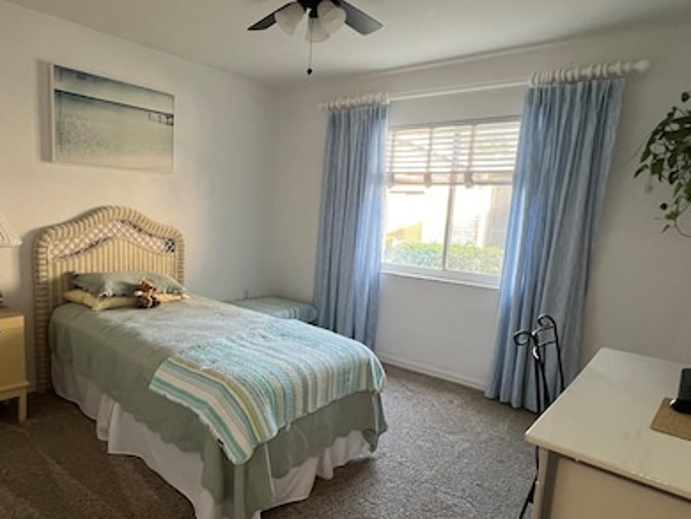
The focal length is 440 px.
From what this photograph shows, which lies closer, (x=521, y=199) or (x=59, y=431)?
(x=59, y=431)

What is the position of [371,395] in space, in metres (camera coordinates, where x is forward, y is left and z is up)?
(2.49, -0.12, -0.76)

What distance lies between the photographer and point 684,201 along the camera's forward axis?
305cm

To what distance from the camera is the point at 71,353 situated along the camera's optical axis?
2.60 metres

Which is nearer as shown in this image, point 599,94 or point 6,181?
point 6,181

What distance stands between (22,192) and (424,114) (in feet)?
10.4

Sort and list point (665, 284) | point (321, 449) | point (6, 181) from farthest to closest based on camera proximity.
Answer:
point (665, 284), point (6, 181), point (321, 449)

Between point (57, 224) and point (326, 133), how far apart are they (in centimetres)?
251

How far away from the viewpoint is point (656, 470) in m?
1.26

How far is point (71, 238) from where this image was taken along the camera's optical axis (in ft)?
9.71

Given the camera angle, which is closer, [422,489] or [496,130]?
[422,489]

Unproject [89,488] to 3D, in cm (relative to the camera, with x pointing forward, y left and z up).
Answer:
(197, 126, -112)

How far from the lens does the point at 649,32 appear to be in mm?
3122

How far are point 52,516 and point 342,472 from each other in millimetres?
1435

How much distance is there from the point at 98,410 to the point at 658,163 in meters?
3.52

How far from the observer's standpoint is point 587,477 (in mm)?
1344

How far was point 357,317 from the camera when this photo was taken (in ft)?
13.7

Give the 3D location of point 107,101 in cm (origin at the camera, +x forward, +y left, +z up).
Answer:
(312, 180, 118)

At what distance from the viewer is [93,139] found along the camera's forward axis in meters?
3.05

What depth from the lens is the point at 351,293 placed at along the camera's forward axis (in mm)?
4156

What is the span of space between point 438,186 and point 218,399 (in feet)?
9.20

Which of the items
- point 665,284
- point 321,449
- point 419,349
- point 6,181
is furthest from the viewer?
point 419,349

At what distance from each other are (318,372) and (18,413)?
78.3 inches
